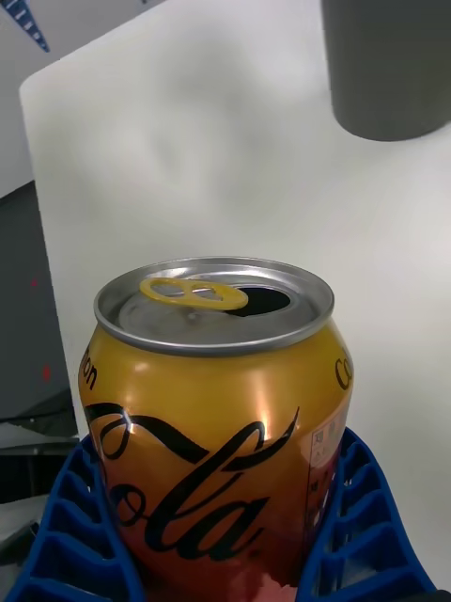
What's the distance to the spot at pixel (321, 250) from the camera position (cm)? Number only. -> 43.2
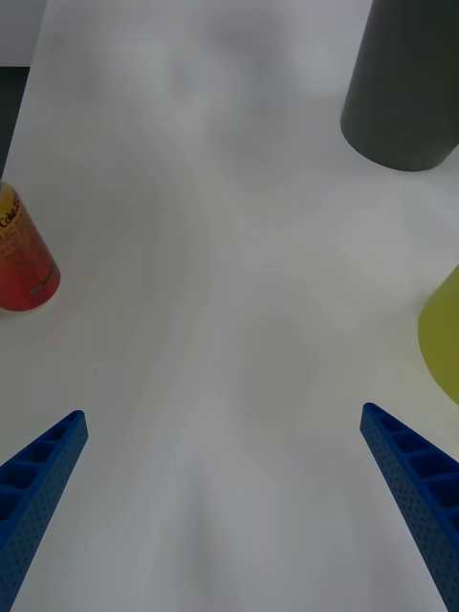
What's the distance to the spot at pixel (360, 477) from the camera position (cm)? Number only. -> 32.7
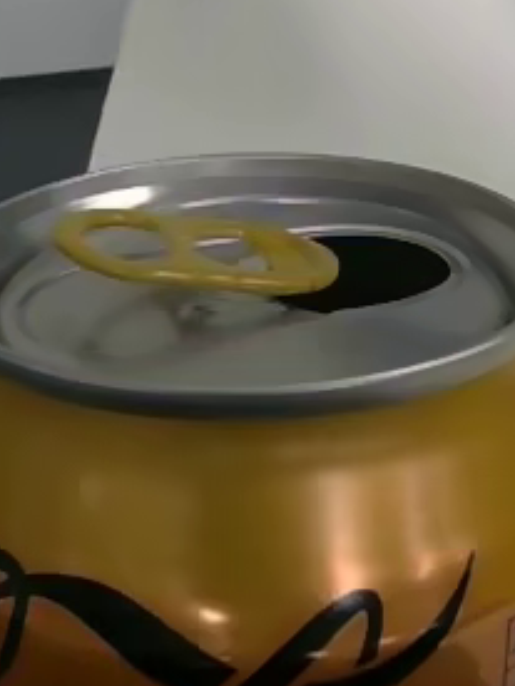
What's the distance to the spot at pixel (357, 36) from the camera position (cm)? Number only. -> 49.7
